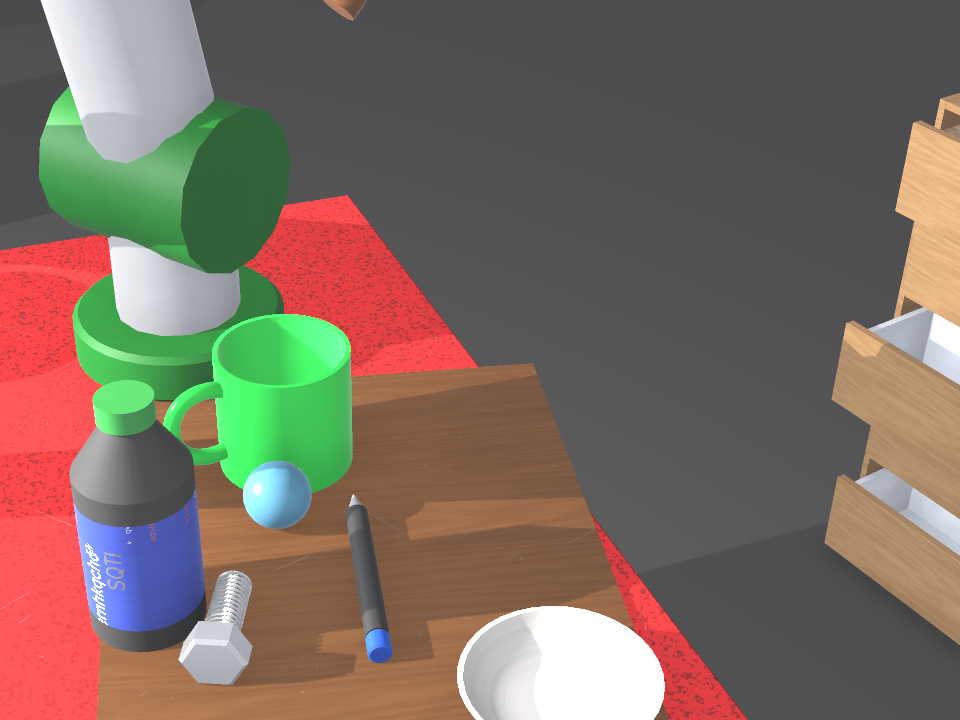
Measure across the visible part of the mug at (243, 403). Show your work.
Actual size ~ 10.6 cm
Edges: (172, 403), (351, 403)
Apparent size = 351 - 172 = 179 px
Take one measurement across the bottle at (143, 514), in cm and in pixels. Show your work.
Actual size ~ 6.0 cm
Edges: (77, 524), (197, 507)
Apparent size = sqrt((197 - 77)**2 + (524 - 507)**2) = 121 px
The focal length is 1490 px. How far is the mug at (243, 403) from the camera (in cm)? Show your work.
Distance from the camera = focal length * actual size / apparent size = 1490 * 10.6 / 179 = 88.2 cm
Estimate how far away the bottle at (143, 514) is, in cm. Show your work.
Distance from the camera = focal length * actual size / apparent size = 1490 * 6.0 / 121 = 73.9 cm
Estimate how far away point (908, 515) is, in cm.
209.9
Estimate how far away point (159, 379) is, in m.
0.97
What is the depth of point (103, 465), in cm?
73.9
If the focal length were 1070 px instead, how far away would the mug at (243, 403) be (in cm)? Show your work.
Distance from the camera = focal length * actual size / apparent size = 1070 * 10.6 / 179 = 63.4 cm
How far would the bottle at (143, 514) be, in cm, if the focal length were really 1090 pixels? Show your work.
Distance from the camera = focal length * actual size / apparent size = 1090 * 6.0 / 121 = 54.0 cm
